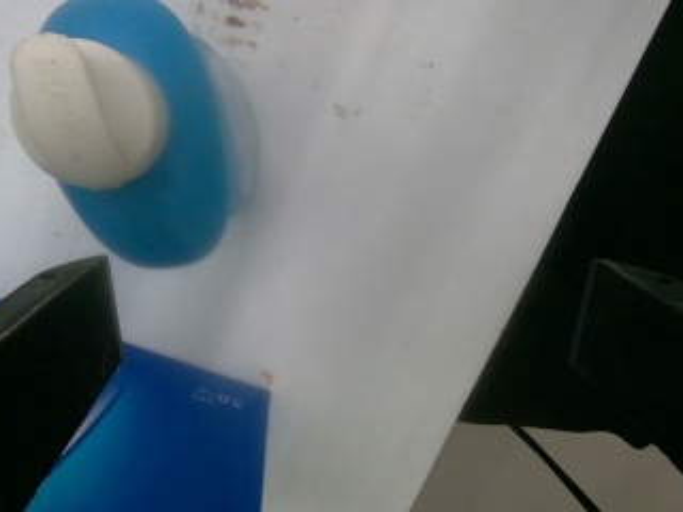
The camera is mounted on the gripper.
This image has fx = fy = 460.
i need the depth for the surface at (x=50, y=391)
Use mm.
Looks like 70 mm.
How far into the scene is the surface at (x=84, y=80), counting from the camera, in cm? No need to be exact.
9 cm.
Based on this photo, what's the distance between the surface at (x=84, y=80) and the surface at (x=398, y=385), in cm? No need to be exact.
They're about 30 cm apart.
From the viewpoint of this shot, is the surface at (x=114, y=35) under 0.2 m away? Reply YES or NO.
YES
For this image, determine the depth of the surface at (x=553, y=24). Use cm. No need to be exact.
Close to 29 cm.
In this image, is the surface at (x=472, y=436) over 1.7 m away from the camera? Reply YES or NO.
NO
